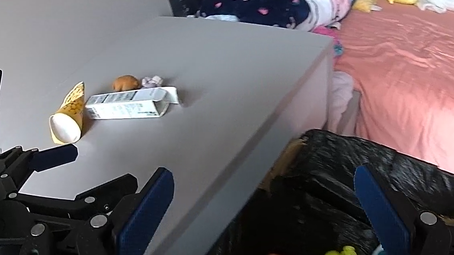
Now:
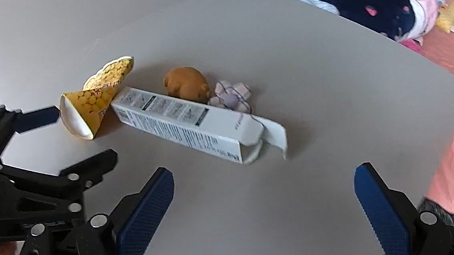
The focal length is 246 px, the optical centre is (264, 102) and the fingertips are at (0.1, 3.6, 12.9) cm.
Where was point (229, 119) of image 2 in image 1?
[147, 92]
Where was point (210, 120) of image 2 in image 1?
[138, 95]
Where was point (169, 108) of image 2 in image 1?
[115, 97]
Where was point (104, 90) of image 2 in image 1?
[78, 100]
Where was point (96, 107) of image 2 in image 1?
[77, 110]
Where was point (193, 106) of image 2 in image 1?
[129, 92]
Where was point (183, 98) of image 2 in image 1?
[124, 90]
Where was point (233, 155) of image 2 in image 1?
[152, 112]
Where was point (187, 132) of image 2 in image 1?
[126, 106]
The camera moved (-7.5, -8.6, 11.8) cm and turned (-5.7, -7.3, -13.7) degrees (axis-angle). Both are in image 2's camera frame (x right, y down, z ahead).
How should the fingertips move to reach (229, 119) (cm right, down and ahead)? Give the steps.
Same point in image 1: (147, 92)
Lens distortion: too large to triangulate
Depth ≈ 18.3 cm
Right of the camera = (x - centre x) × depth / focal length = (229 - 264) × 18.3 / 246 = -2.6 cm
Down from the camera = (y - centre y) × depth / focal length = (119 - 102) × 18.3 / 246 = 1.3 cm
Offset = (right, down, depth) - fingertips = (-2.6, 1.3, 18.3) - (0.1, 3.6, 12.9) = (-2.7, -2.3, 5.4) cm
Would the fingertips close on that exact spot? no
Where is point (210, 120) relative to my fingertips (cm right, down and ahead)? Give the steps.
Same point in image 1: (138, 95)
Lens distortion: too large to triangulate
Depth ≈ 18.3 cm
Right of the camera = (x - centre x) × depth / focal length = (210 - 264) × 18.3 / 246 = -4.0 cm
Down from the camera = (y - centre y) × depth / focal length = (120 - 102) × 18.3 / 246 = 1.3 cm
Offset = (right, down, depth) - fingertips = (-4.0, 1.3, 18.3) - (0.1, 3.6, 12.9) = (-4.1, -2.3, 5.4) cm
Would the fingertips close on that exact spot? no
